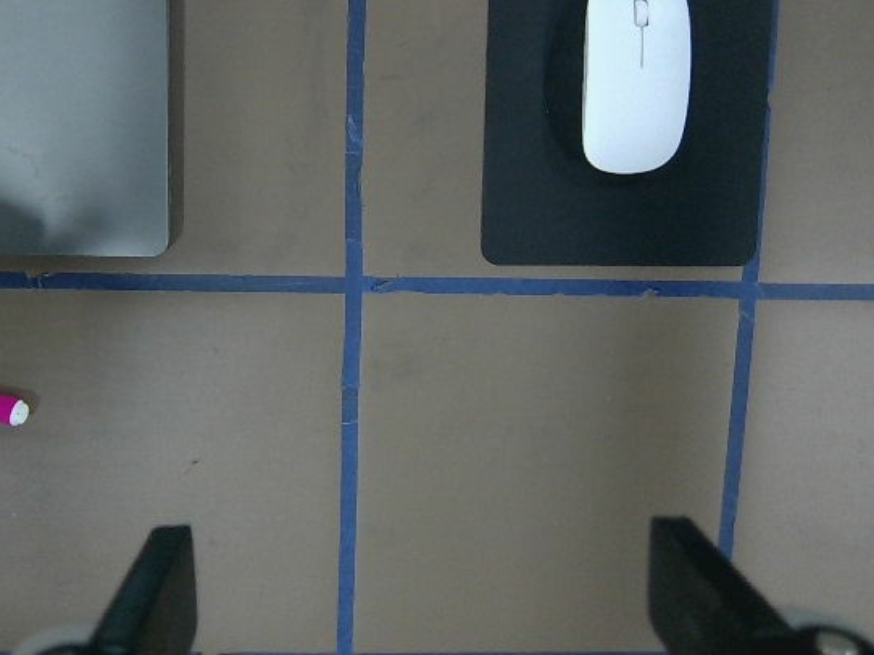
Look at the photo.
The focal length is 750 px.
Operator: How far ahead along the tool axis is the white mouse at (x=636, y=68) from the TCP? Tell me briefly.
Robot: Roughly 0.260 metres ahead of the tips.
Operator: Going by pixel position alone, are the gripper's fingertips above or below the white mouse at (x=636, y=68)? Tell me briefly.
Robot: The gripper's fingertips appear below the white mouse at (x=636, y=68) in the image.
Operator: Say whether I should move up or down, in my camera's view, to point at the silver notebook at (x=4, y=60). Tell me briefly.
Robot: In the picture, up.
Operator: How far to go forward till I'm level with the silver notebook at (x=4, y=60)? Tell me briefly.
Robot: Looks like 0.269 metres.
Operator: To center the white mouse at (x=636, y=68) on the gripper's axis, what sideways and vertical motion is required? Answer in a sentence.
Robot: Move the gripper 0.135 metres to the right and 0.137 metres up.
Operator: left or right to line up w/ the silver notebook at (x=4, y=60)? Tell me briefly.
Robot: From what I can see, left.
